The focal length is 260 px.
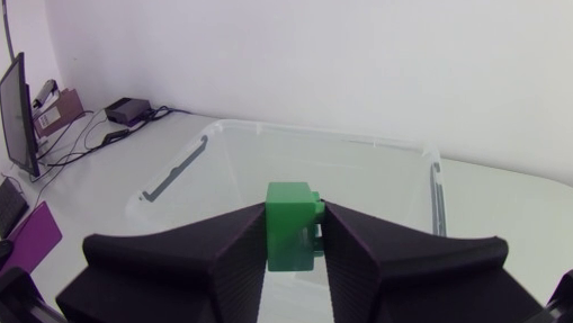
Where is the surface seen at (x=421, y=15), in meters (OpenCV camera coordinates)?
(0.239, -0.256, 0.353)

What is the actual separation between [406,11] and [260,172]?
0.376 m

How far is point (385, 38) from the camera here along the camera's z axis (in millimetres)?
416

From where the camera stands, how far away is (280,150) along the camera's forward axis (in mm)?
320

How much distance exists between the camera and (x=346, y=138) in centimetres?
28.0

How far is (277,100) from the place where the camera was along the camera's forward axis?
2.069 feet

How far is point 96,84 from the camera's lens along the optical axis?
1.149 m

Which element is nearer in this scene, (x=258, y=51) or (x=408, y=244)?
(x=408, y=244)

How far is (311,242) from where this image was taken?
0.316ft

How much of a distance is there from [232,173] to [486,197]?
1.492 ft

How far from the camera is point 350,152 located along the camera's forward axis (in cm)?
28.5

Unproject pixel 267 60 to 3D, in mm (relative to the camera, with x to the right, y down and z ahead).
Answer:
(-47, -239, 572)

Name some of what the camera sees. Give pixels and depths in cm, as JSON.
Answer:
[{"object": "container", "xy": [185, 164], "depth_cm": 29.3}, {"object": "green duplo brick", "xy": [291, 226], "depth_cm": 9.5}]

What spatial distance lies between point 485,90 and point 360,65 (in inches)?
10.34

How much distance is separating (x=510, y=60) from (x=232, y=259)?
52.7cm

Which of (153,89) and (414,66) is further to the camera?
(153,89)

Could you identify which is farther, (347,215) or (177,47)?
(177,47)

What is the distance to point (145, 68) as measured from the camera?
82.2 cm
